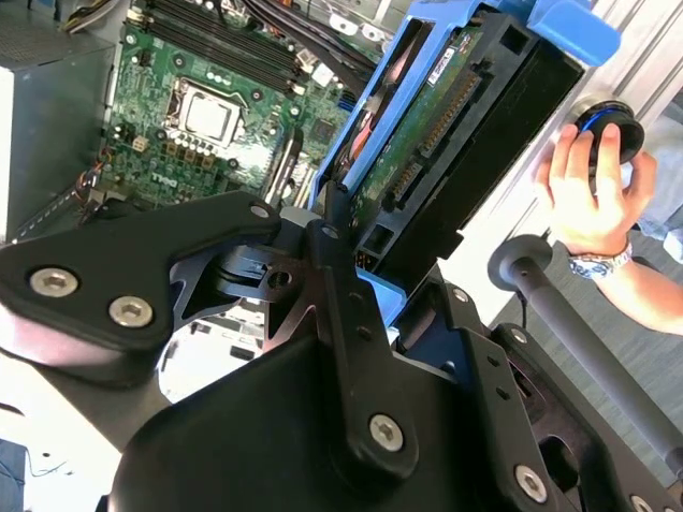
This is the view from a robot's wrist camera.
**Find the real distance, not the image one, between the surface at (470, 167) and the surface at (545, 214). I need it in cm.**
I'd say 41.0 cm.

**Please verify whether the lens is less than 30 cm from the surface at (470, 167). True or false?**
True

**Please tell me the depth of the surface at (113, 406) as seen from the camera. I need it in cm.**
That's 6.3 cm.

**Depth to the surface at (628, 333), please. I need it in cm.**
Its depth is about 178.1 cm.

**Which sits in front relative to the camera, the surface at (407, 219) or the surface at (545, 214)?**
The surface at (407, 219), it seems.

